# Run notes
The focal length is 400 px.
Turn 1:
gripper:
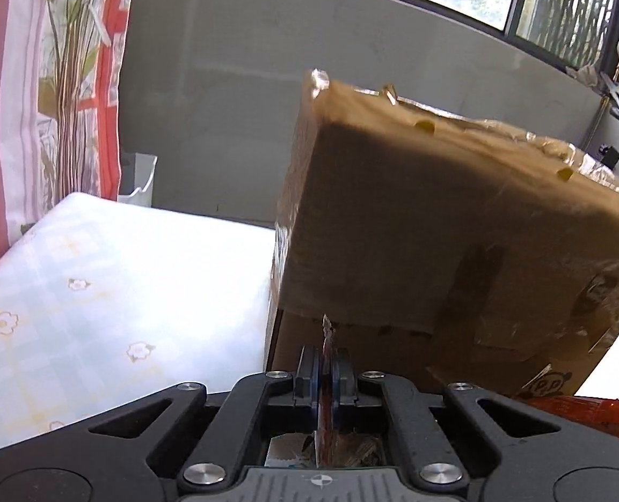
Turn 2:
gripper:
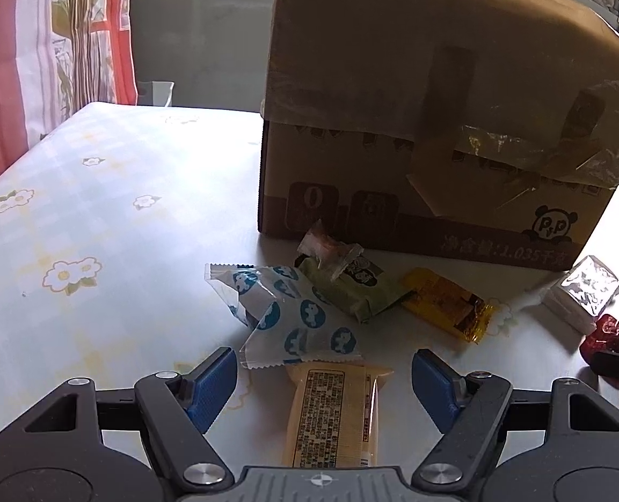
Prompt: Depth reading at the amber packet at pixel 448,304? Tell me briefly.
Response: Roughly 26.1 centimeters.

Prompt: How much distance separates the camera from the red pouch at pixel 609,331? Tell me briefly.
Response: 24.2 centimeters, roughly.

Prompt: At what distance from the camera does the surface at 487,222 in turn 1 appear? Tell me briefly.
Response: Depth: 20.7 centimeters.

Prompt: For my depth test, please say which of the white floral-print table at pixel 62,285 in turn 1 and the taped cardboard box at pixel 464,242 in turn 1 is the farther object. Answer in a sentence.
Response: It's the white floral-print table.

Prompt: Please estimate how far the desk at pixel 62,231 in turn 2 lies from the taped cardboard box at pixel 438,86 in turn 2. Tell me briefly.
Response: approx 30.1 centimeters

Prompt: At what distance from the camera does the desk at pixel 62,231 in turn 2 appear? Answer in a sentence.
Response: That's 28.6 centimeters.

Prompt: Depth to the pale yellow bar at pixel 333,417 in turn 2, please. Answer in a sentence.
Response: It's roughly 16.7 centimeters from the lens.

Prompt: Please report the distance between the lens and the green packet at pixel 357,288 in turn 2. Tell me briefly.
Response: Roughly 25.4 centimeters.

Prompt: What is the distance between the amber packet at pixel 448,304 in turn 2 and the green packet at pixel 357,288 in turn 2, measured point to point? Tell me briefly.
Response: Just about 6.6 centimeters.

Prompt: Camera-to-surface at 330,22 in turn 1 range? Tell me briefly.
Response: Around 128.2 centimeters.

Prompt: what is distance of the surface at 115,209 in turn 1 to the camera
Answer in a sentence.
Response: It's roughly 50.4 centimeters from the lens.

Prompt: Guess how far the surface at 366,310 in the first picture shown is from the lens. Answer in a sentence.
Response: It's about 23.9 centimeters away.

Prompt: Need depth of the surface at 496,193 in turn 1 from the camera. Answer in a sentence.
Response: Its depth is about 19.6 centimeters.

